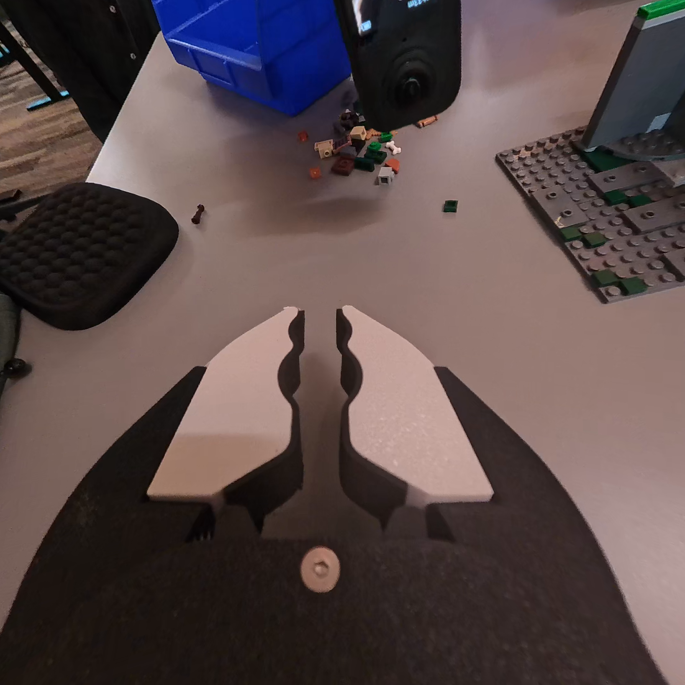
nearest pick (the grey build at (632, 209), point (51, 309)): grey build at (632, 209)
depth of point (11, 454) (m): 0.198
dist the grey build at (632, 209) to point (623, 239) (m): 0.020
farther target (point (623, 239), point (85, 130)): point (85, 130)
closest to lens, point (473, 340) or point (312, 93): point (473, 340)
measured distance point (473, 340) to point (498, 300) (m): 0.028
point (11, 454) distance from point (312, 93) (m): 0.370
